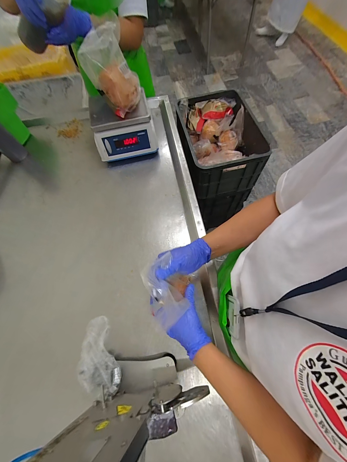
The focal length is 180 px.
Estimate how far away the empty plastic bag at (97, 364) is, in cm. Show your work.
Endpoints: (89, 322), (110, 399)
Actual size ≈ 19.8 cm
Apparent size = √((110 − 89)² + (399 − 322)²) = 80 px
Distance from the camera = focal length × actual size ÷ apparent size = 180 × 19.8 ÷ 80 = 44.5 cm
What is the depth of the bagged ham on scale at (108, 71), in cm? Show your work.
Endpoints: (93, 28), (123, 118)
Actual size ≈ 29.9 cm
Apparent size = √((123 − 93)² + (118 − 28)²) = 95 px
Distance from the camera = focal length × actual size ÷ apparent size = 180 × 29.9 ÷ 95 = 56.7 cm
